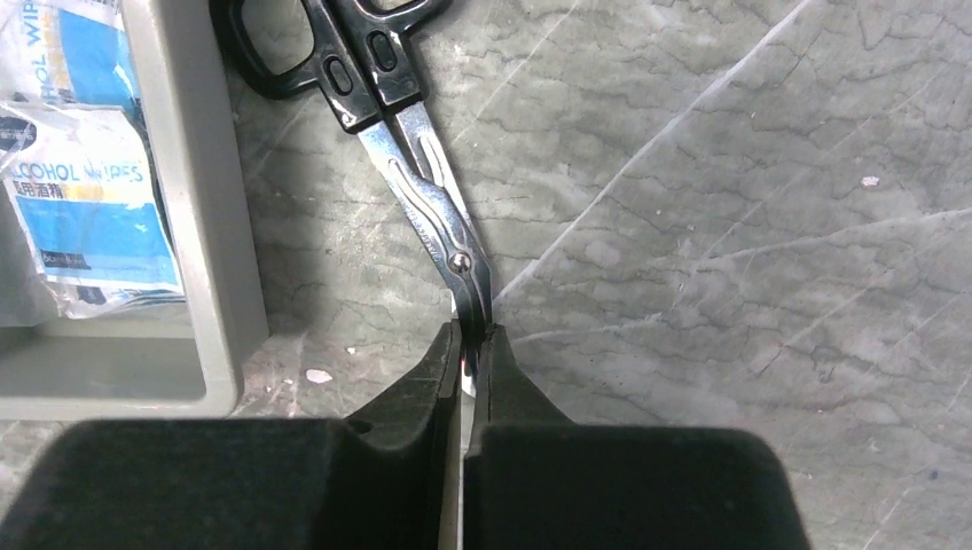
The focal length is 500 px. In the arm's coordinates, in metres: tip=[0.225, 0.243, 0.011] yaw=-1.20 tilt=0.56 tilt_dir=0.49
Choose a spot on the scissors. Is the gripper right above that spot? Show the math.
Scissors: pixel (359, 65)
Spot straight below the gripper: (477, 328)
Gap right in the picture ≈ -0.030 m
Gap up in the picture ≈ 0.075 m
Picture right, in the arm's axes = (cos(yaw), sin(yaw)) = (cos(-1.20), sin(-1.20)) = (0.362, -0.932)
Picture up, in the arm's axes = (-sin(yaw), cos(yaw)) = (0.932, 0.362)
Move = gap right × picture right + gap up × picture up = -0.030 × (0.362, -0.932) + 0.075 × (0.932, 0.362) = (0.059, 0.055) m
Target = tip + move = (0.225, 0.243) + (0.059, 0.055) = (0.284, 0.298) m
Distance to move = √(0.059² + 0.055²) = 0.081 m
Lined up (within 0.02 m)? 0.081 ≥ 0.02, so no
